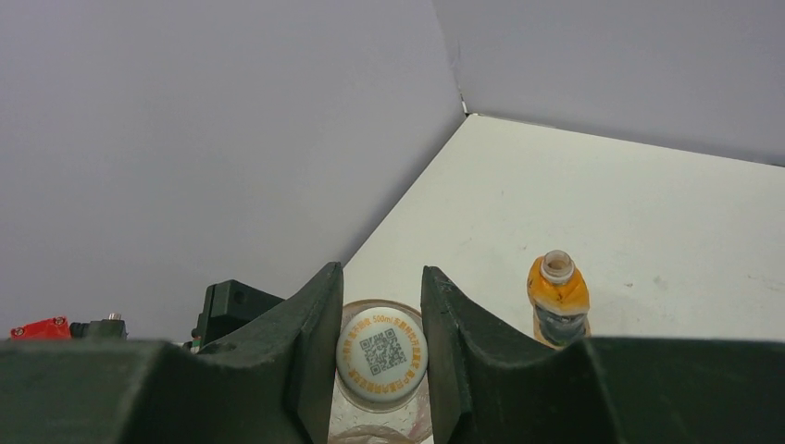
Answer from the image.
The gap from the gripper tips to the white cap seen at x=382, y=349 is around 30 mm.
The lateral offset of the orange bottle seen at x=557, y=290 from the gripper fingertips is 175 mm right.
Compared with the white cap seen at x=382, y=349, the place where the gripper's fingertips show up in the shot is higher.
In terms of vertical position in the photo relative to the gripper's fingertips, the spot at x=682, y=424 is further down.
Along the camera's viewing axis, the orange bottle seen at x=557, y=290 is 408 mm out.
